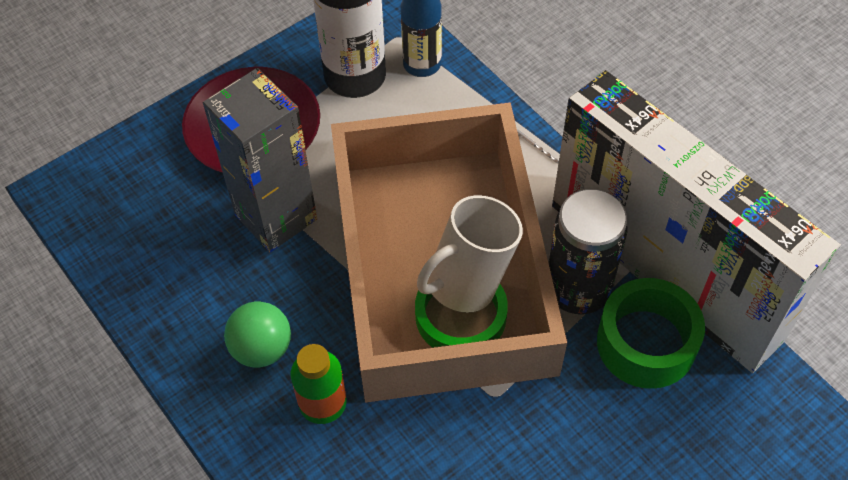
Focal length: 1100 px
Question: how far away is point 97,468 from the camera in this shot
(Unit: meters)
Answer: The depth is 1.89 meters.

Question: How far does the camera sit from point 218,249, in meters?
Answer: Around 1.21 meters.

Question: Camera-to-mug at 469,264 range, in meters?
Answer: Close to 1.06 meters.

Question: How far is the box at 694,218 located from the mug at 469,264, in meters?
Answer: About 0.22 meters apart.

Question: Which one is deeper in the image, point 726,73 or the box at 694,218?
Answer: Point 726,73 is further away.

